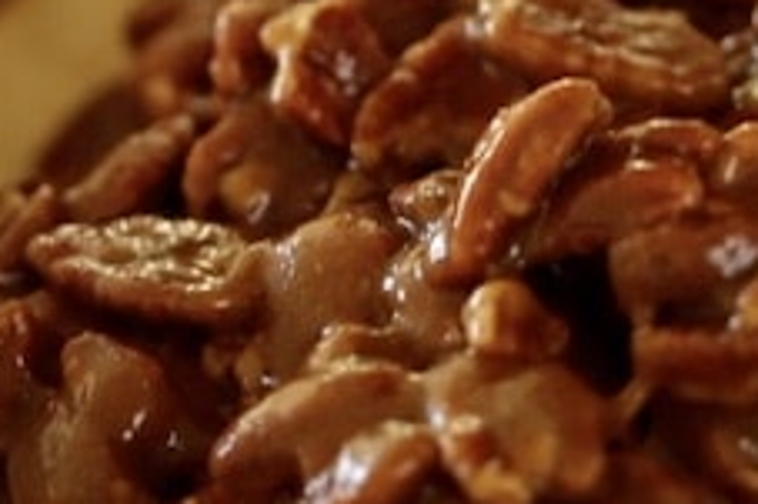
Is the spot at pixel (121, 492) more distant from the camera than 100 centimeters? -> Nope
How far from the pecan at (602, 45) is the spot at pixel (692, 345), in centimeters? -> That's roughly 6.2 centimeters.
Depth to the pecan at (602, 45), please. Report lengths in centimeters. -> Maybe 62.3 centimeters.
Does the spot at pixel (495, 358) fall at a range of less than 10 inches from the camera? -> Nope
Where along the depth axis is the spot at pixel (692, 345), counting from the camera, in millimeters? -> It's about 572 millimeters away.
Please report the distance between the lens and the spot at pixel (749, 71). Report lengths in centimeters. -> Maybe 63.8 centimeters.
